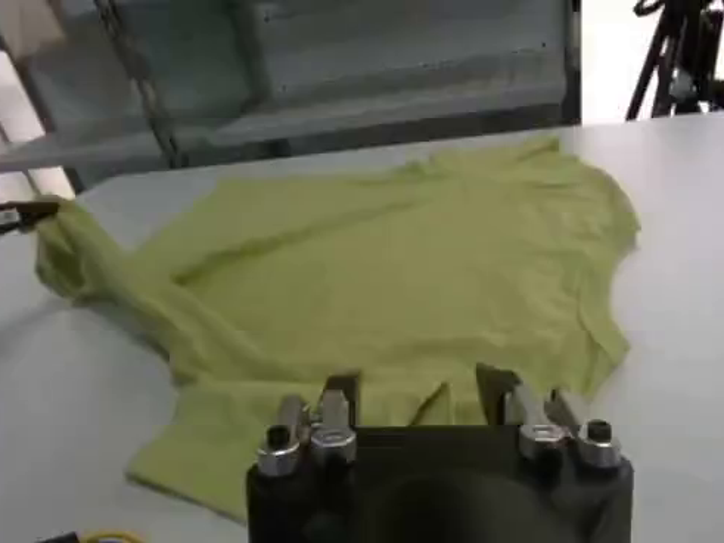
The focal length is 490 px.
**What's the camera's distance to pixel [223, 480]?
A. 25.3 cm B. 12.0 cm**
A. 25.3 cm

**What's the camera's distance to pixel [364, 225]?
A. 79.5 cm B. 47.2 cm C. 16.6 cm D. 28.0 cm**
B. 47.2 cm

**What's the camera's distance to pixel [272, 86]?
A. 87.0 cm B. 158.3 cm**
B. 158.3 cm

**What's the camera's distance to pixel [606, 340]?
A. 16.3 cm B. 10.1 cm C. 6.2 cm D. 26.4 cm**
D. 26.4 cm

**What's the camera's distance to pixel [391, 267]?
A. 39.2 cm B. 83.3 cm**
A. 39.2 cm

